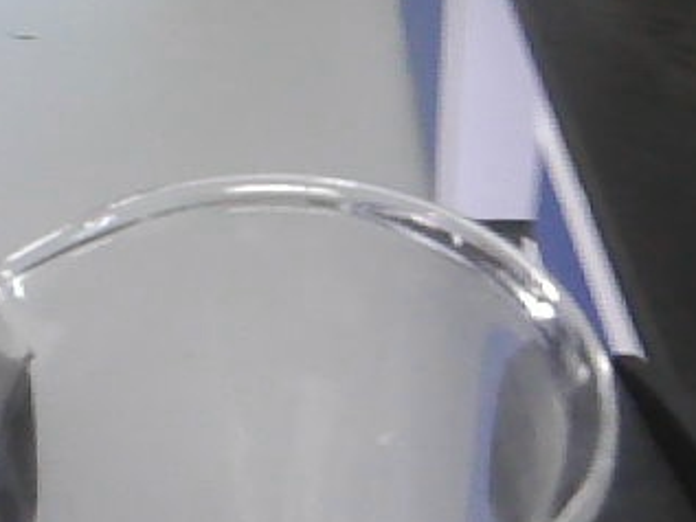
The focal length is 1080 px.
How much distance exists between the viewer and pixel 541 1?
0.88 metres

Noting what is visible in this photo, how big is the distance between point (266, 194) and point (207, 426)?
31 mm

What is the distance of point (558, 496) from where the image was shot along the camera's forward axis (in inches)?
3.92

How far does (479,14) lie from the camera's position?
1556 millimetres

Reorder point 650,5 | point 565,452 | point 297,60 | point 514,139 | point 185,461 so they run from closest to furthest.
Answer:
point 565,452 < point 185,461 < point 650,5 < point 514,139 < point 297,60

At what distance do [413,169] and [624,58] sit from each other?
1204 millimetres

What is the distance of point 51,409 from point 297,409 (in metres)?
0.03

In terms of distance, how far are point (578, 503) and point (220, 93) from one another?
217.5 cm

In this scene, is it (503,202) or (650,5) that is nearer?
(650,5)

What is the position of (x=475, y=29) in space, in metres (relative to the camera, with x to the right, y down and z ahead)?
(0.186, -0.338, 1.571)

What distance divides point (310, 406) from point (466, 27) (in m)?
1.48

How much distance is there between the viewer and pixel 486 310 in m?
0.13

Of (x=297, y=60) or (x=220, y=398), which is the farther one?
(x=297, y=60)

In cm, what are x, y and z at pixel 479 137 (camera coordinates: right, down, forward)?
(20.5, -19.4, 169.5)

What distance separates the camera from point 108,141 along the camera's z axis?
2.08m

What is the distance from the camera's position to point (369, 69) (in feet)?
7.56

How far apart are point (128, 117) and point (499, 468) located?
210.8 cm

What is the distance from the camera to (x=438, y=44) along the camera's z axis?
1.72 m

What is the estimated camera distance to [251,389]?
140mm

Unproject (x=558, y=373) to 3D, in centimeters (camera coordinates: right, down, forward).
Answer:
(2.1, 1.1, 11.2)

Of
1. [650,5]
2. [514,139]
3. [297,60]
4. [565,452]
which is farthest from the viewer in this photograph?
[297,60]

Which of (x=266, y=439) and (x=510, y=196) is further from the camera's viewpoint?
(x=510, y=196)

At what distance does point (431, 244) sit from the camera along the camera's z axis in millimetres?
137
